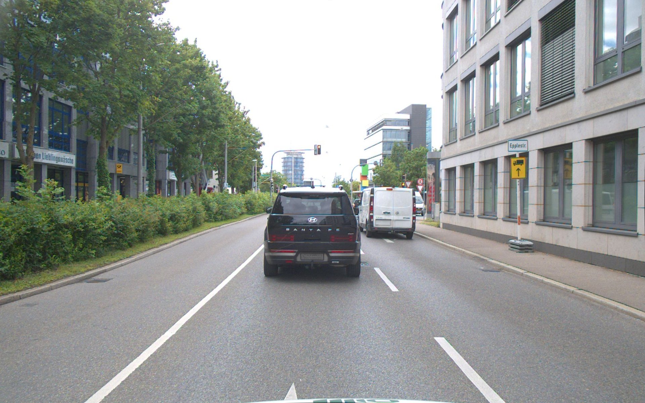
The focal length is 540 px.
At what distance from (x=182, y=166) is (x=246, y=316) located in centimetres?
3980

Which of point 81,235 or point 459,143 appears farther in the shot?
point 459,143

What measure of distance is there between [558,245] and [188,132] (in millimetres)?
34164

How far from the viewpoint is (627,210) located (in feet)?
38.3

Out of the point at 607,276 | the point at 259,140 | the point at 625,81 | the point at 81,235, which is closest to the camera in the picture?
the point at 607,276

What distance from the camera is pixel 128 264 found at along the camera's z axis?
13.2 m

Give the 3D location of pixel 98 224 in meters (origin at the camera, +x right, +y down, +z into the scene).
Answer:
(-5.26, 0.57, 12.47)

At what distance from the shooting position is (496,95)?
19.8 m

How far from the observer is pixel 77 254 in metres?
11.8

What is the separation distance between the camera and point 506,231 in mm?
18087

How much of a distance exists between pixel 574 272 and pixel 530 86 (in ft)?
24.8

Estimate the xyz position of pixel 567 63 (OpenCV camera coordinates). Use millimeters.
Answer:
(6235, -3334, 14124)

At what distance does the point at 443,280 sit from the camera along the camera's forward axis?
1053 cm

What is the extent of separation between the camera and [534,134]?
15782 millimetres

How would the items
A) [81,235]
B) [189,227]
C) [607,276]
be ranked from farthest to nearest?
1. [189,227]
2. [81,235]
3. [607,276]

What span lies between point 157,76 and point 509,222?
21.9 meters

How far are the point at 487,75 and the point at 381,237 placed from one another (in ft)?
23.8

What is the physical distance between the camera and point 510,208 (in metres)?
18.2

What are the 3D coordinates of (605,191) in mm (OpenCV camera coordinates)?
(6535, -139, 12779)

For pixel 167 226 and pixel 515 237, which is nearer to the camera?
pixel 515 237

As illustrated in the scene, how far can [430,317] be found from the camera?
23.6 ft

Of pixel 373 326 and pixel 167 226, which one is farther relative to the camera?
pixel 167 226

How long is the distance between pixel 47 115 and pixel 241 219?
13006 mm
